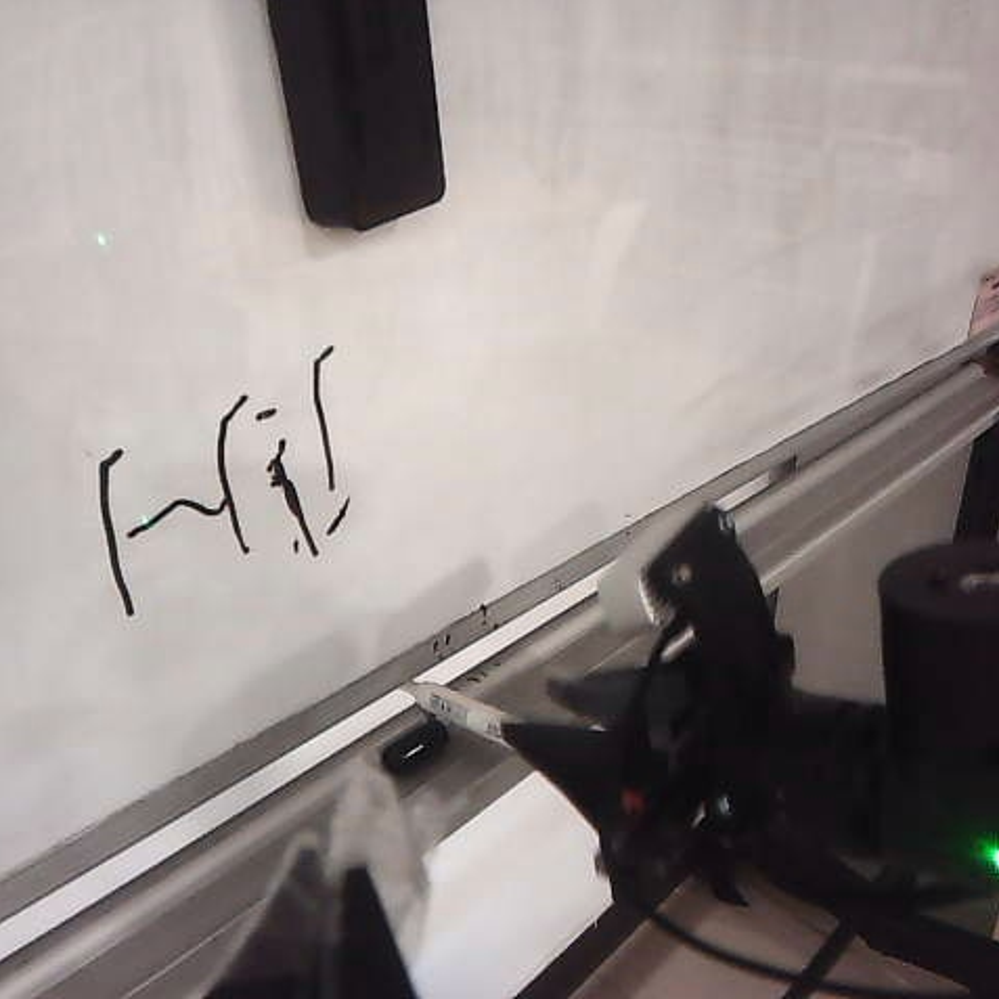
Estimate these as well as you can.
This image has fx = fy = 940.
[INFO] in-plane offset from the gripper's centerline to the whiteboard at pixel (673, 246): Right 145mm, up 62mm
[INFO] wrist-cam gripper alignment to the black cylinder: Right 182mm, up 4mm
[INFO] estimated depth of the black eraser: 320mm
[INFO] the whiteboard ahead of fingertips along the approach axis: 384mm
[INFO] the black cylinder depth value: 282mm
